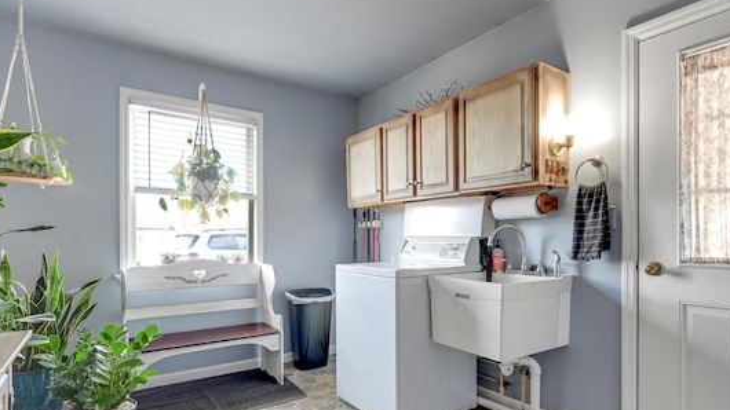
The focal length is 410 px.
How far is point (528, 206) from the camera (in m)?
2.41
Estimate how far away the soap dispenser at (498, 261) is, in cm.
263.1
